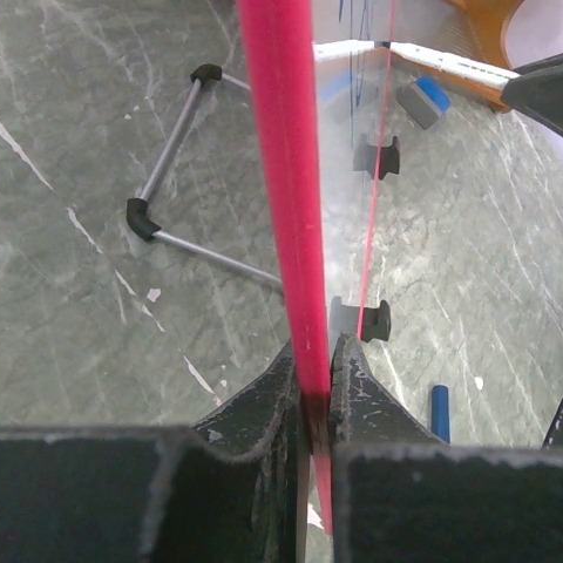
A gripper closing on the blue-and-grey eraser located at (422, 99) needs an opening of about 43mm.
